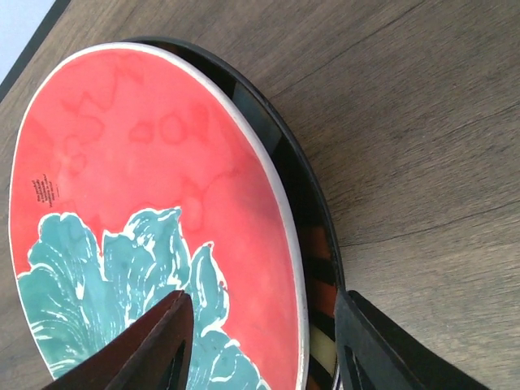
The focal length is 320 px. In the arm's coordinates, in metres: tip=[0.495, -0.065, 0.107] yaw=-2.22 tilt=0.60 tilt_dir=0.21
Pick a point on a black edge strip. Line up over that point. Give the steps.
Black edge strip: pixel (28, 53)
Spot straight below the gripper: (282, 293)
Offset right in the image ≈ -0.290 m
Offset up in the image ≈ 0.156 m
Image right, in the arm's axes = (cos(yaw), sin(yaw)) = (cos(-2.22), sin(-2.22)) = (-0.605, -0.797)
Image up, in the arm's axes = (-sin(yaw), cos(yaw)) = (0.797, -0.605)
Move = offset right × image right + offset up × image up = -0.290 × (-0.605, -0.797) + 0.156 × (0.797, -0.605) = (0.300, 0.137) m
Goal = tip + move = (0.495, -0.065) + (0.300, 0.137) = (0.795, 0.072) m
Distance to move = √(0.300² + 0.137²) = 0.330 m
Lined up to begin with (within 0.02 m)? 0.330 ≥ 0.02, so no
